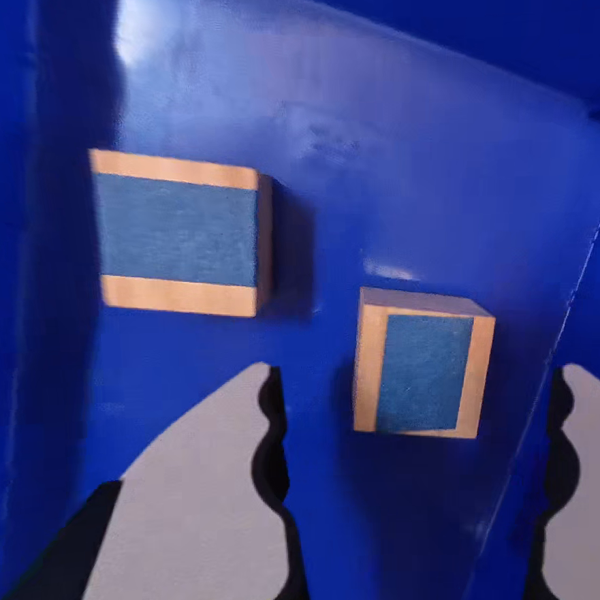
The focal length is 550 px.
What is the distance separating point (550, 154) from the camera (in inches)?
7.16

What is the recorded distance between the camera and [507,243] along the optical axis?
0.616ft

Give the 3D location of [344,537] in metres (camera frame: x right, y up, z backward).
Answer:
(0.019, -0.098, -0.211)

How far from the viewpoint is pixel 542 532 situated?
0.069 meters

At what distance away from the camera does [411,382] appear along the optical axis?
6.11 inches

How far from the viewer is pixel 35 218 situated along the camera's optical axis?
0.661ft

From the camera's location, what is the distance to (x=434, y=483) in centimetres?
20.4

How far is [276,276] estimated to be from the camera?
0.197m

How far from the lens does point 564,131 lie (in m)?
0.180

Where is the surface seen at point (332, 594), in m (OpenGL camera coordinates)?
(0.015, -0.125, -0.216)

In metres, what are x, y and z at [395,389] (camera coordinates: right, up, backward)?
(0.029, -0.027, -0.156)

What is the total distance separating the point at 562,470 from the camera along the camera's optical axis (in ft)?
0.295
